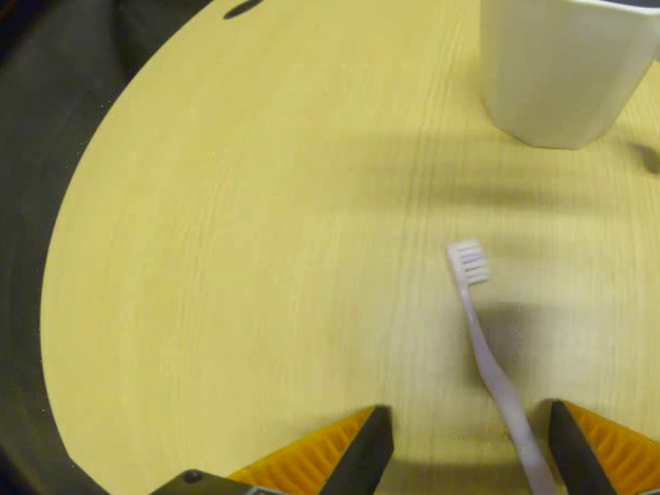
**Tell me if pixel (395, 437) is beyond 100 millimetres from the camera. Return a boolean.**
True

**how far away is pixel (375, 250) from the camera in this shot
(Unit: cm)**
16.2 centimetres.

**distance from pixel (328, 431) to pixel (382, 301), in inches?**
2.7 inches.

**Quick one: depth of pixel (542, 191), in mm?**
142 millimetres.

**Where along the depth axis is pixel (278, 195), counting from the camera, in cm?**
19.4 centimetres.

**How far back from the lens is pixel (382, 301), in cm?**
15.3 centimetres.

